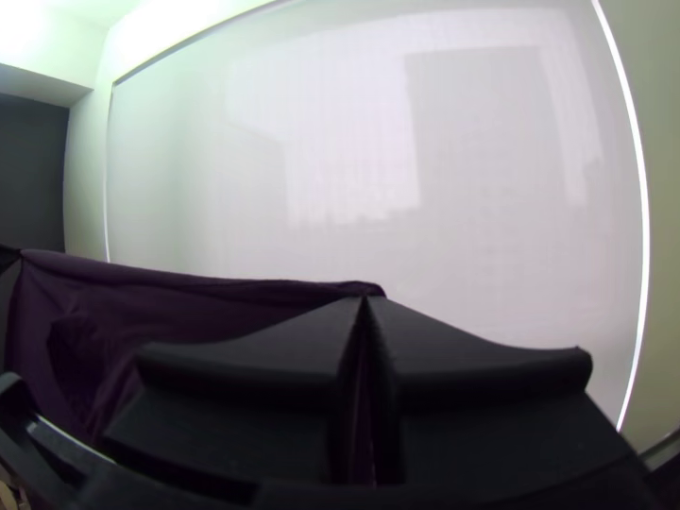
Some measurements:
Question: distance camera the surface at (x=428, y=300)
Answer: Approx. 751 mm

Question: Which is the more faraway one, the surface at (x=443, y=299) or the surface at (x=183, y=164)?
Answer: The surface at (x=183, y=164)

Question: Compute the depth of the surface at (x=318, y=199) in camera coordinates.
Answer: Approx. 795 mm

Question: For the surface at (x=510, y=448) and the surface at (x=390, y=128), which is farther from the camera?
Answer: The surface at (x=390, y=128)

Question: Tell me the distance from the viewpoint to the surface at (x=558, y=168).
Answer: Approx. 620 mm

